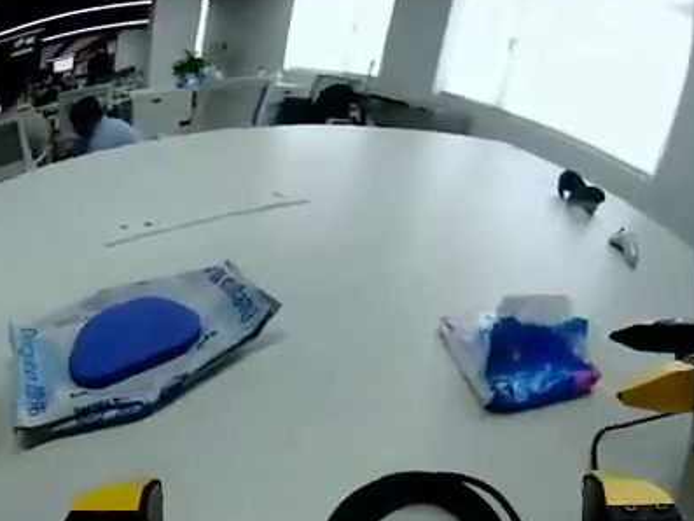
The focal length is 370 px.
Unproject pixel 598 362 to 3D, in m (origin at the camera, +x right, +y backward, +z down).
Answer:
(0.261, -0.309, 0.095)

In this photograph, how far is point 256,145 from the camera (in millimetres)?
820

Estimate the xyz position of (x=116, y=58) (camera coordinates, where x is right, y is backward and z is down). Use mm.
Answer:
(-3214, -3940, -3036)

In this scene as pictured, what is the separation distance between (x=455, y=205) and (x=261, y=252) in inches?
15.03

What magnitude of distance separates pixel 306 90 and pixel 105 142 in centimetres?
181.2

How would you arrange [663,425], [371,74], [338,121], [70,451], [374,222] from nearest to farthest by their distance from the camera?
1. [70,451]
2. [663,425]
3. [374,222]
4. [338,121]
5. [371,74]

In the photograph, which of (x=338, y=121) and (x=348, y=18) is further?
(x=348, y=18)

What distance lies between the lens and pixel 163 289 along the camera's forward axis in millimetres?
297

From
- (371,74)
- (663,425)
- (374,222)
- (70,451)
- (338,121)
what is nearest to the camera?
(70,451)

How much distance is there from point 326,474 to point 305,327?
133 mm

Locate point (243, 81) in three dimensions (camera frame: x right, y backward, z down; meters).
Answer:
(-0.509, -1.658, -0.915)

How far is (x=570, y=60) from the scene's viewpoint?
187.4cm

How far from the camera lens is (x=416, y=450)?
0.683 ft

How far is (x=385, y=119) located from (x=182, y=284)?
2.721 metres

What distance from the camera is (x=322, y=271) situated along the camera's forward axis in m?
0.376

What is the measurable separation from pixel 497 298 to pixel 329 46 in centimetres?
400.5

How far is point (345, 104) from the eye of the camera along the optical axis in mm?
2537

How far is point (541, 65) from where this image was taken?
205.0 centimetres

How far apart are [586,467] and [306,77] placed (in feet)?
12.757

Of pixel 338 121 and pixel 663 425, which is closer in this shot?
pixel 663 425

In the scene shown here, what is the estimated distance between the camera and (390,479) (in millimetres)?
180

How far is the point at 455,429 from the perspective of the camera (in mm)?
225

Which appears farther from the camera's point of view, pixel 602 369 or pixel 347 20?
pixel 347 20
